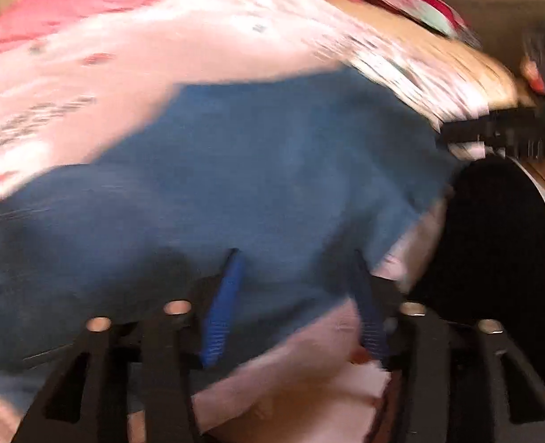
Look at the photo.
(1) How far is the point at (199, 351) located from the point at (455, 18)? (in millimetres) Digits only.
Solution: 1378
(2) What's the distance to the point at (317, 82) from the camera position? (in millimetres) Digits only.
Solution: 277
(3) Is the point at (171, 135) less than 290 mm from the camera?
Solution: yes
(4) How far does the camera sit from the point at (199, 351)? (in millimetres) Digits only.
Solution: 67
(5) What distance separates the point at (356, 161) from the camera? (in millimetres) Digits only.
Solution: 212
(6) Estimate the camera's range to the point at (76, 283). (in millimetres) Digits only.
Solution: 118
